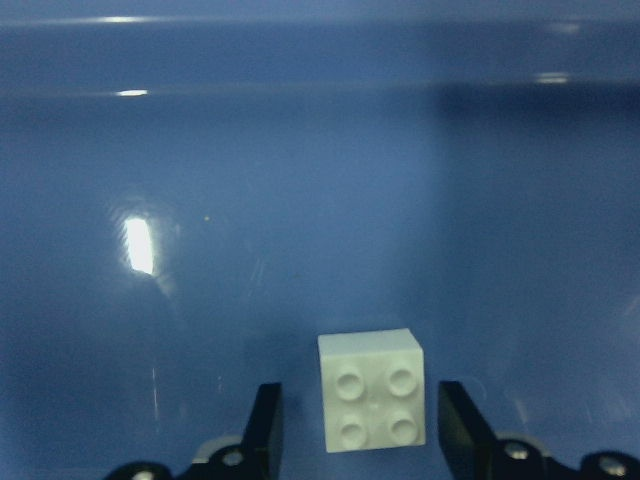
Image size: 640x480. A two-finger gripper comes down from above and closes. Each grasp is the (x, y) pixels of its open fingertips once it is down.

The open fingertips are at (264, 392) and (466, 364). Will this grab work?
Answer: Yes

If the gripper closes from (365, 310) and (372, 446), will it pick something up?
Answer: Yes

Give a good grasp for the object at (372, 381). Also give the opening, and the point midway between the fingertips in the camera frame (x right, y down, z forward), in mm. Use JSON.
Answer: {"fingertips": [[287, 387], [444, 372]], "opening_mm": 54, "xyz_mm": [15, 47, 158]}

